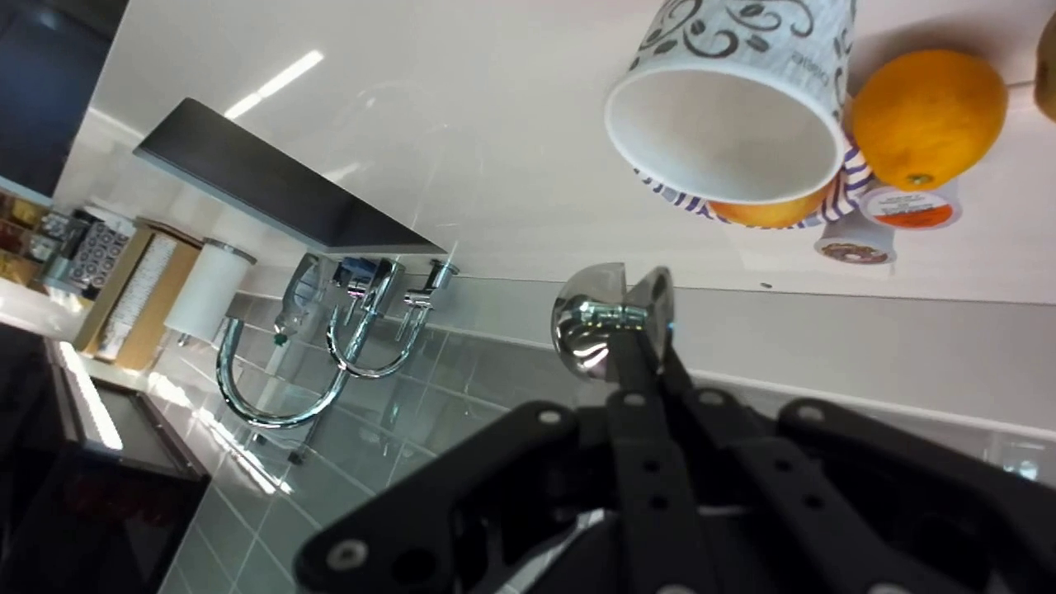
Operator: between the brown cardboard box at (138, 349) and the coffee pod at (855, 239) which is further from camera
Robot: brown cardboard box
